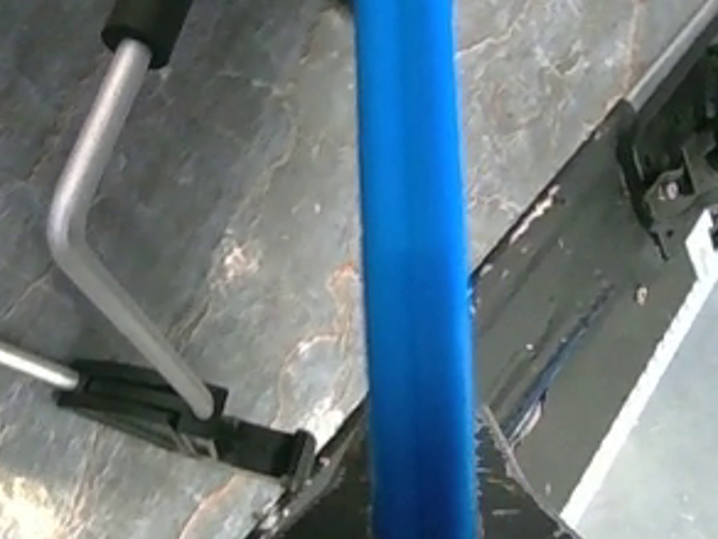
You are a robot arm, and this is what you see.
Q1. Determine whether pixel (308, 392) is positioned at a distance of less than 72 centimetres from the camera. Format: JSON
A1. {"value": true}

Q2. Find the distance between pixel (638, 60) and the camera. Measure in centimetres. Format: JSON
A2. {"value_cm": 46.6}

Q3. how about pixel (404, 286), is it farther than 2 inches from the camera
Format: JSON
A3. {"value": true}

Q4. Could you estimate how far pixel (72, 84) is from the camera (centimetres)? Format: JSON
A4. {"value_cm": 24.8}

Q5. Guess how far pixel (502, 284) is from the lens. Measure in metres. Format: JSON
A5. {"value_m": 0.379}

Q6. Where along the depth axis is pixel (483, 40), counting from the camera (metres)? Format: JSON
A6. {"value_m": 0.372}

